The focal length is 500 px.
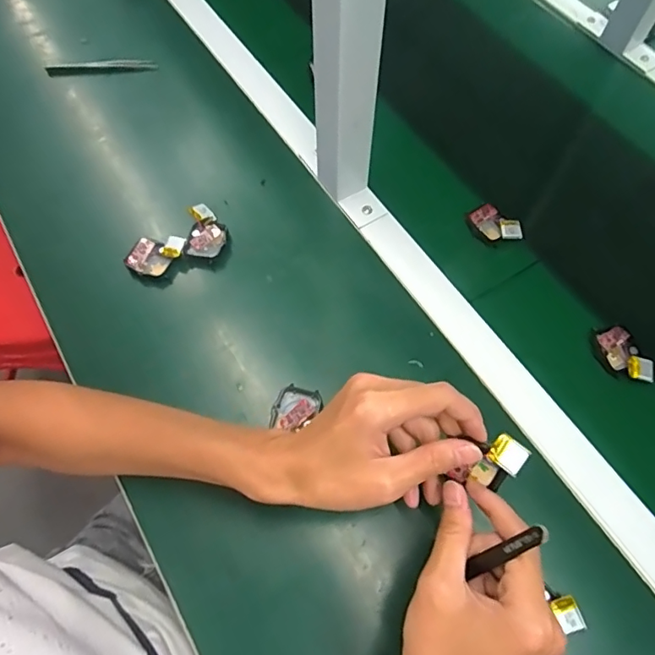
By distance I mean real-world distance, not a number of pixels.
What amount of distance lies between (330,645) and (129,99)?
1.951 ft

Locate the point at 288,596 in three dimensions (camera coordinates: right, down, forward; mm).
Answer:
(-28, 200, 385)

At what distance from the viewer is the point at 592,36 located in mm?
633

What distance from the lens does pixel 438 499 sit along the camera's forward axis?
1.157 feet

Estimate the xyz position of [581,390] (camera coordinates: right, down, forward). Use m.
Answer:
(0.228, 0.056, 0.448)

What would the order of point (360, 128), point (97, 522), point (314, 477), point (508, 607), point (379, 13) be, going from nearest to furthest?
point (508, 607)
point (314, 477)
point (379, 13)
point (360, 128)
point (97, 522)

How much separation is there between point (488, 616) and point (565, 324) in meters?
0.284

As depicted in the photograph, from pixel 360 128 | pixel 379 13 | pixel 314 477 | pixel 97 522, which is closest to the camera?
pixel 314 477

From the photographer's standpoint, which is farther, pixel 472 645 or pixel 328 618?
pixel 328 618

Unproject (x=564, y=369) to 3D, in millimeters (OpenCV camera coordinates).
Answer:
(218, 38, 456)

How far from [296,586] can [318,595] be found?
1.8 cm

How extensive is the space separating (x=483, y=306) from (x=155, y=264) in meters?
0.318

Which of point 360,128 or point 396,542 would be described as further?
point 360,128

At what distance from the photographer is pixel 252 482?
33.5 cm

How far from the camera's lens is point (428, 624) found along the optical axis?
0.970ft

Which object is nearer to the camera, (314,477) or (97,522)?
(314,477)

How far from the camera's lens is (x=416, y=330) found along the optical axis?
46.9 centimetres

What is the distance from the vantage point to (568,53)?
25.69 inches

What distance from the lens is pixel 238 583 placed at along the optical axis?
388mm

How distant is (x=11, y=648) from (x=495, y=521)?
0.950 ft

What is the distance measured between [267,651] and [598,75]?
2.492ft

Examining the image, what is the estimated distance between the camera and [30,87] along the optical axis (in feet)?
1.971

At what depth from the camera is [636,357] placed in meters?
0.437
